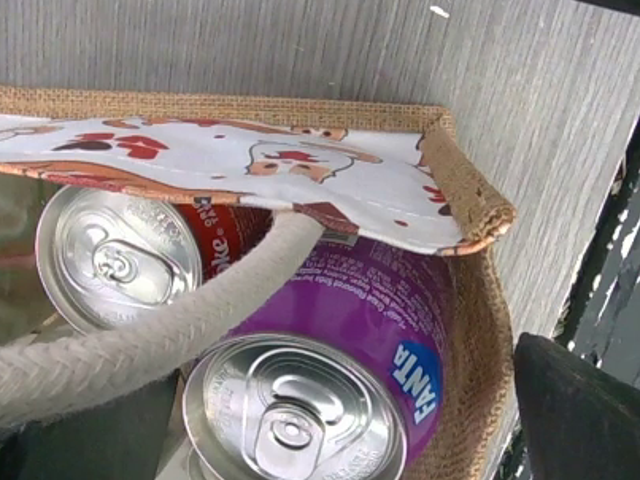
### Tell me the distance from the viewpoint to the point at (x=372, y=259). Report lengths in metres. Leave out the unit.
0.148

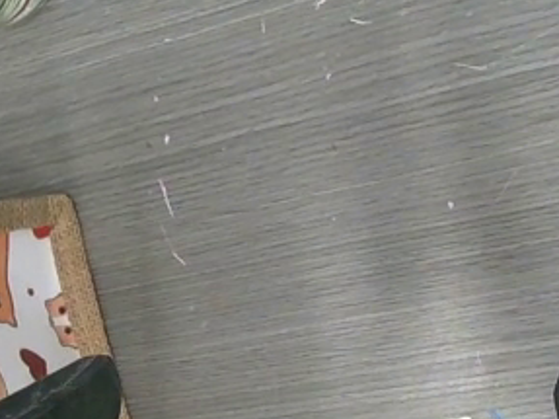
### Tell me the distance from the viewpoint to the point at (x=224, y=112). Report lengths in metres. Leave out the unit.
0.328

